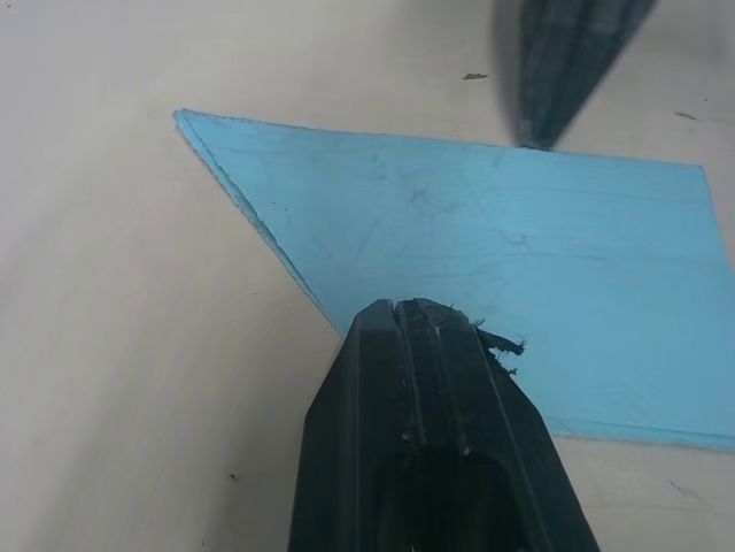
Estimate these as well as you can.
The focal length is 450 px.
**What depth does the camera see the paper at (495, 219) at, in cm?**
11.0 cm

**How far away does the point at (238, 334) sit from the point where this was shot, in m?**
0.095 m

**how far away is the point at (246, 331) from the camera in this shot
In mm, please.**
96 mm

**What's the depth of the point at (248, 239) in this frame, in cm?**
10.6 cm

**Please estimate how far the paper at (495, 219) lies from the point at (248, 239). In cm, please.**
5.9 cm

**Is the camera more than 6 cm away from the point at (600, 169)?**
yes

